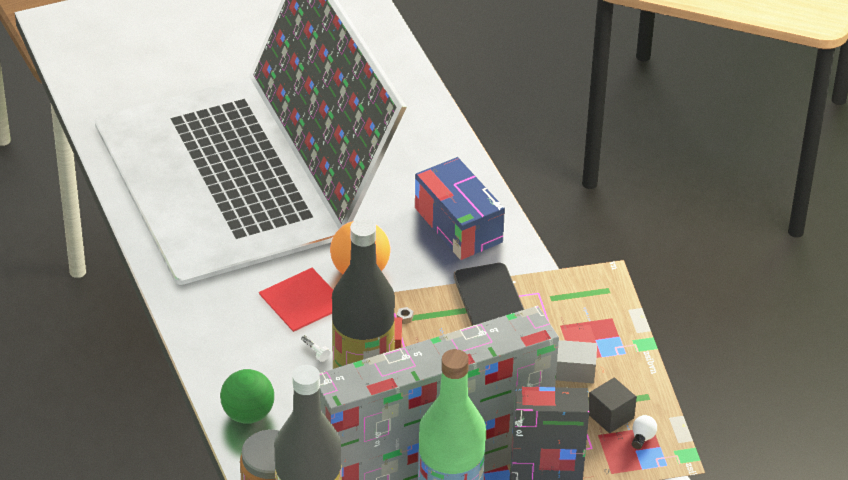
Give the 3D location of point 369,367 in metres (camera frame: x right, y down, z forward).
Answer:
(-0.063, 0.148, 2.913)

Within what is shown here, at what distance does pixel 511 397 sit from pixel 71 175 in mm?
1410

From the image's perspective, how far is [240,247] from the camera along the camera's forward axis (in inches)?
131.03

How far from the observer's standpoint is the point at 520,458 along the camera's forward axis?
2.956 meters

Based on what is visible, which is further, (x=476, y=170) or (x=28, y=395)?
(x=28, y=395)

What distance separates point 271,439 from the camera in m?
2.973

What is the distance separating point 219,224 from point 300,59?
27.0 cm

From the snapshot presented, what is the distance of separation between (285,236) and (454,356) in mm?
608

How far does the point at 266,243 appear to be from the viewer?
3334 mm

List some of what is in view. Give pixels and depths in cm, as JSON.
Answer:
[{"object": "bottle", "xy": [452, 428], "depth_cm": 283.2}, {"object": "cube", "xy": [612, 405], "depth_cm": 309.5}]

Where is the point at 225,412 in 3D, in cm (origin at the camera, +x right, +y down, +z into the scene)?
(-24.5, 21.3, 310.1)

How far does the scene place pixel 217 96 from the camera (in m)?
3.547

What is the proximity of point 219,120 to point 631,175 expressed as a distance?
1244 mm

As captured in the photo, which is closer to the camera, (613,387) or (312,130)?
(613,387)

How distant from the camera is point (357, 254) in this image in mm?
2953

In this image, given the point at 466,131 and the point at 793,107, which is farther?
the point at 793,107

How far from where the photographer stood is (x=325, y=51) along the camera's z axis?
340.4 cm

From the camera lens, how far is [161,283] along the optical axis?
10.807 ft
